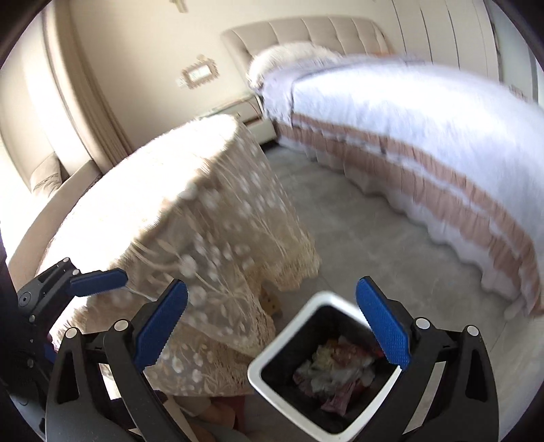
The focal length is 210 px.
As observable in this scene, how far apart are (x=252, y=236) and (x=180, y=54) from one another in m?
1.752

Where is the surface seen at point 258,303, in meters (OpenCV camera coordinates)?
(-0.025, 0.146, 0.364)

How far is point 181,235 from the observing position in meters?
0.211

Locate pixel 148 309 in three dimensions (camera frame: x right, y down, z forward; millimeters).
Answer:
(-56, 39, 77)

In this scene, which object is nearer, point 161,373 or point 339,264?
point 161,373

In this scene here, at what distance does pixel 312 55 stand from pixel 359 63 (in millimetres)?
413

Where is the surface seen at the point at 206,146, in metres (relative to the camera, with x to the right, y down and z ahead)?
(-0.106, -0.125, 0.311)

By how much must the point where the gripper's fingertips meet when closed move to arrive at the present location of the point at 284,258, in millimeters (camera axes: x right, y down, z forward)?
(20, 25, 237)

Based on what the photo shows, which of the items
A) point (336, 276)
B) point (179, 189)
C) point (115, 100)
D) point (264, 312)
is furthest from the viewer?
point (115, 100)

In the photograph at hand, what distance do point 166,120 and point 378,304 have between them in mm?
1843

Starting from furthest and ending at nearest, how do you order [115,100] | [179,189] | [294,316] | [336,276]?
[115,100], [336,276], [294,316], [179,189]

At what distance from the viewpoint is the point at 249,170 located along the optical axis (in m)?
0.308

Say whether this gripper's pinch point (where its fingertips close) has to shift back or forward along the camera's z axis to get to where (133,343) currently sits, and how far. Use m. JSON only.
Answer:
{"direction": "back", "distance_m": 0.072}

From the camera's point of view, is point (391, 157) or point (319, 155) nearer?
point (391, 157)

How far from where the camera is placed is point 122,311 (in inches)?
6.68

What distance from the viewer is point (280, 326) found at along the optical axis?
1.971 feet

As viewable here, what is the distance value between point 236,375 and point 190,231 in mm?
336

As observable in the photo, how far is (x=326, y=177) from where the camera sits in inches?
42.30

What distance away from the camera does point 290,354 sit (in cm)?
34.2

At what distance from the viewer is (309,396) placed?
1.224 ft

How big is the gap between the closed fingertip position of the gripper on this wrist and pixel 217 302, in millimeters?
147

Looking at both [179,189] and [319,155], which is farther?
[319,155]

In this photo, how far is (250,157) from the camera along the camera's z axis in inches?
12.88

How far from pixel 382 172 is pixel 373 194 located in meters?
0.174

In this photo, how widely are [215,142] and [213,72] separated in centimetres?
157.8

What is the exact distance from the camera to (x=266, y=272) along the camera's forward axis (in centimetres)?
38.2

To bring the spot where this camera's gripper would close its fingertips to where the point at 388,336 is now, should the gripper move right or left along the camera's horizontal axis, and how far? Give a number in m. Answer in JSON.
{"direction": "right", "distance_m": 0.049}
